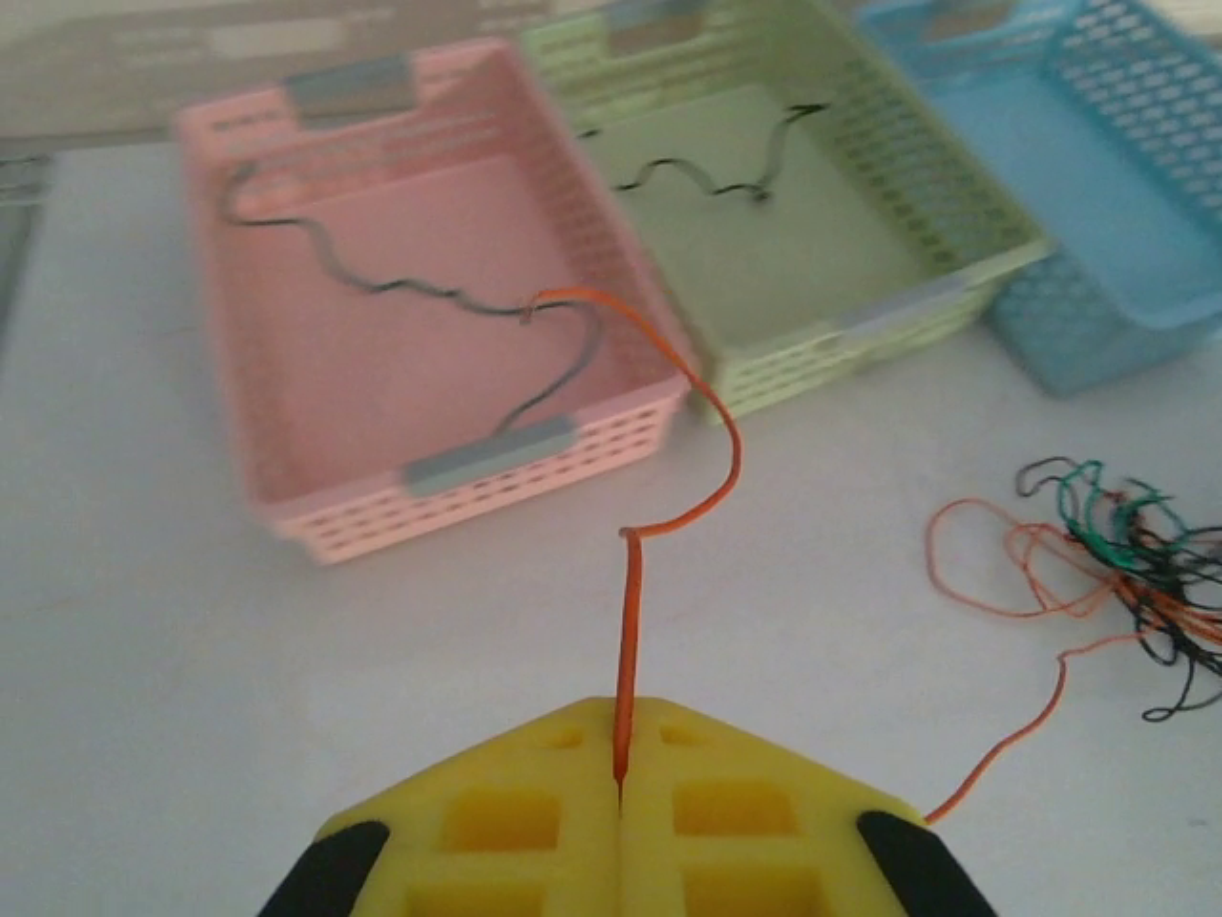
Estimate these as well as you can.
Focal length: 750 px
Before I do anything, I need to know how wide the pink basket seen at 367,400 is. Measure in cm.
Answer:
The pink basket seen at 367,400: about 21.2 cm.
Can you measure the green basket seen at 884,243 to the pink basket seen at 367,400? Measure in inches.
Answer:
Somewhere around 13.8 in.
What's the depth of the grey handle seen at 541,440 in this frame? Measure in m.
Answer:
It's roughly 0.330 m from the lens.
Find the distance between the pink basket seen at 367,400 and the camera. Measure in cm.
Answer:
43.2 cm or so.
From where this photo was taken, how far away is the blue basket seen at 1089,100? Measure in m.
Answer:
Roughly 0.566 m from the viewpoint.
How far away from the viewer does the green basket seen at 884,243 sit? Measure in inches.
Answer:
It's about 19.9 in away.
